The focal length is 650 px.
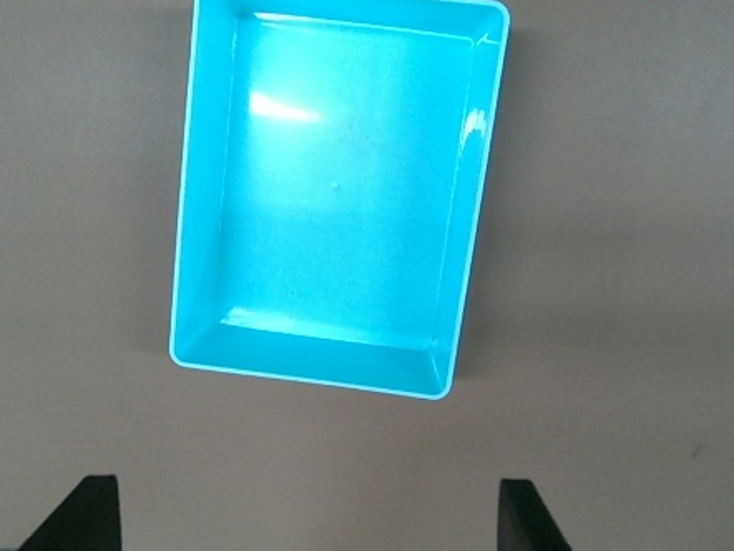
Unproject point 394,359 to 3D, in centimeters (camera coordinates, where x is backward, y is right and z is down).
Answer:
(-61.6, 2.6, 8.0)

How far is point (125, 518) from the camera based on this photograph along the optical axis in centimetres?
68.4

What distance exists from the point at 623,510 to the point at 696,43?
18.26 inches

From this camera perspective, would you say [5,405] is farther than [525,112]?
Yes

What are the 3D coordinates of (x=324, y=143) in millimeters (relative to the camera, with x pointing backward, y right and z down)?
(-605, -40, -124)

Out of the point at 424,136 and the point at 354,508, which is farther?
the point at 354,508

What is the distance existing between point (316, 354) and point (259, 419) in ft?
0.365

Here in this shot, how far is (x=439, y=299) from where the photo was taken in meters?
0.629

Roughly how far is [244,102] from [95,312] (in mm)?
259

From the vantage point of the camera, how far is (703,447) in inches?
26.00

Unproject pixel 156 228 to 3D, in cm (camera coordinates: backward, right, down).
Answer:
(-62.1, -20.5, -4.6)

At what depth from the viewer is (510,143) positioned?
0.603m

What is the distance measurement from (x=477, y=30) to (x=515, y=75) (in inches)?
2.34

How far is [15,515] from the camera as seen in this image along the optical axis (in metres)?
0.685

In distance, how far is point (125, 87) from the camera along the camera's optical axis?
59.5cm

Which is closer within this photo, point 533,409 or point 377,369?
point 377,369

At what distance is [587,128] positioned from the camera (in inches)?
23.60

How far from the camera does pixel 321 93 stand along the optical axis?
0.596 meters

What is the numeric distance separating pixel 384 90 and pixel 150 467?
0.453m

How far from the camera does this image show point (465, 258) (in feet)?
1.768

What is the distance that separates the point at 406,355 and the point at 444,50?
0.287m
